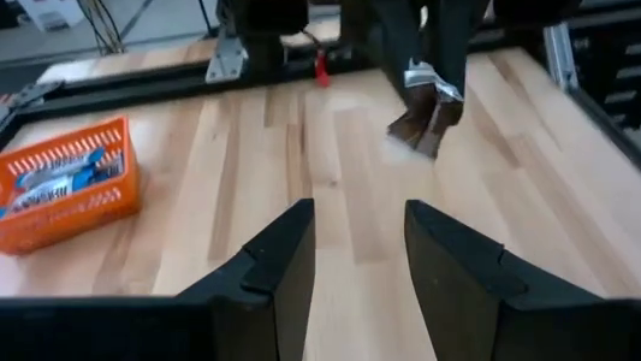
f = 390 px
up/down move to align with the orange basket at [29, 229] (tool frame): 5 in down.
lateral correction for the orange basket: Left.
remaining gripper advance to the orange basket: 8 in.
